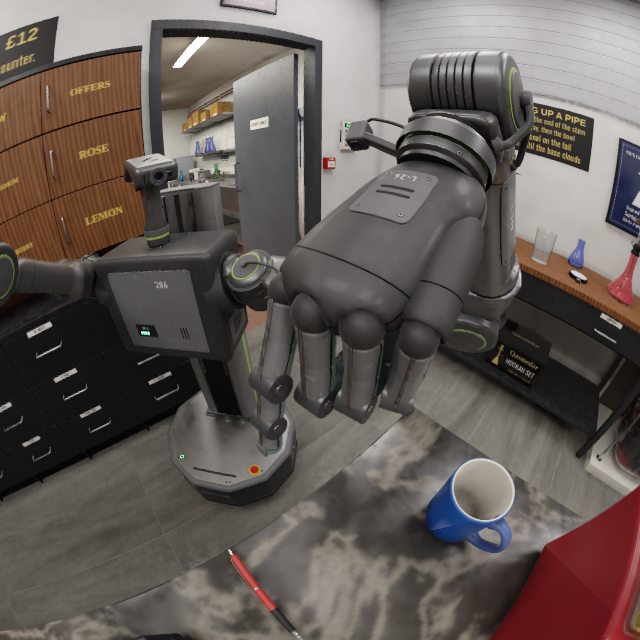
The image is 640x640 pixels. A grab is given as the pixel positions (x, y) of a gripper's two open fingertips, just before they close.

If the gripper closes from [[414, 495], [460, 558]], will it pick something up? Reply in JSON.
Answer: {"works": false, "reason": "slips"}

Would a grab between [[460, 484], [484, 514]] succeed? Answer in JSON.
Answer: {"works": false, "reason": "too_narrow"}

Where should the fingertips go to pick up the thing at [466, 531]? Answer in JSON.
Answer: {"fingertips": [[449, 472], [495, 526]]}

